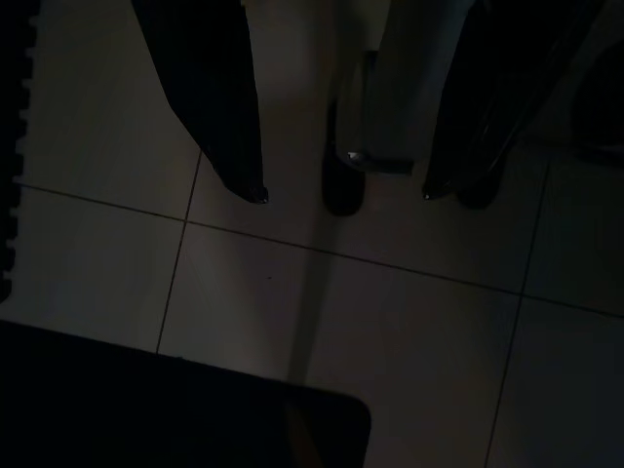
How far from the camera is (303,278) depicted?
0.645m

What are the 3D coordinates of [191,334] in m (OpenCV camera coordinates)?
(-0.194, 0.170, 0.635)

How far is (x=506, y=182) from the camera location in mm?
657

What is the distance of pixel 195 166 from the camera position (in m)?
0.688

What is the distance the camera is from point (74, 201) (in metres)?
0.679

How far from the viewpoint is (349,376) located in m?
0.618

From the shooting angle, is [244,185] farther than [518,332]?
No

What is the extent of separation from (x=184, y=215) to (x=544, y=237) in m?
0.597

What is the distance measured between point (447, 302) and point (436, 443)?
21.5 cm

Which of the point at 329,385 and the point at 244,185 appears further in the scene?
the point at 329,385

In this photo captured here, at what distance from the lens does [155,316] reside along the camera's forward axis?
641 millimetres

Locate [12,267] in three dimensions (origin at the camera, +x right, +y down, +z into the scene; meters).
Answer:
(-0.504, 0.064, 0.661)

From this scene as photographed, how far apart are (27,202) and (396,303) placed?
2.129 ft

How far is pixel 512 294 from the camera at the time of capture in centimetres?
63.2

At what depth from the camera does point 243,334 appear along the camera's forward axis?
63.3 cm

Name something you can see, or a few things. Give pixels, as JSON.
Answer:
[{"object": "black mat", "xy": [146, 409]}]

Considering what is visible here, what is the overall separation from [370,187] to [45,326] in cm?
58.1
